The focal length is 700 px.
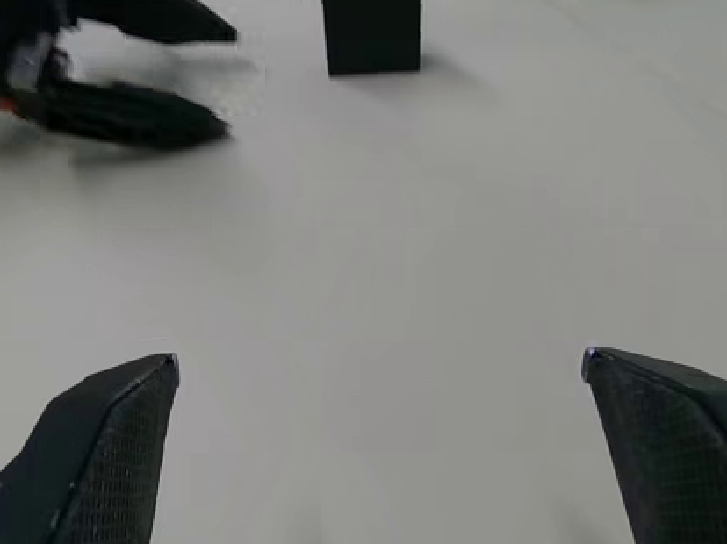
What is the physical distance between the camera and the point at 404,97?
13.00 inches

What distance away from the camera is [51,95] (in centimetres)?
28.3

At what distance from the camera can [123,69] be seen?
1.167 feet

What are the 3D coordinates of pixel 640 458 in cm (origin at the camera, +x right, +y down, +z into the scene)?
(3.5, 2.4, 8.9)

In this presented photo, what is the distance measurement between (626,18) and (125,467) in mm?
374

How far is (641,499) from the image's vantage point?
0.289 feet

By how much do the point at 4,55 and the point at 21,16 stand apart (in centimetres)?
1.7

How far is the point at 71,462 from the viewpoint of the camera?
2.54 inches

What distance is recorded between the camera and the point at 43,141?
1.028 ft

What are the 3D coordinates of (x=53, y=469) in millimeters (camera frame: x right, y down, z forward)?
(-30, 19, 64)

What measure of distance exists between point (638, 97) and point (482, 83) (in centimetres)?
6.9

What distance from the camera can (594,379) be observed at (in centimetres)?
10.6

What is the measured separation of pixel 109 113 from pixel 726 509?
0.280 metres

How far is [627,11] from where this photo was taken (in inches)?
15.01

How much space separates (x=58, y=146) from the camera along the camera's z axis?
1.015 feet

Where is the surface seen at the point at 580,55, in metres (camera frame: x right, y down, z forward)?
(0.105, -0.105, 0.351)

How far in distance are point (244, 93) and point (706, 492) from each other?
29.9 centimetres

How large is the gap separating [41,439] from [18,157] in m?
0.276
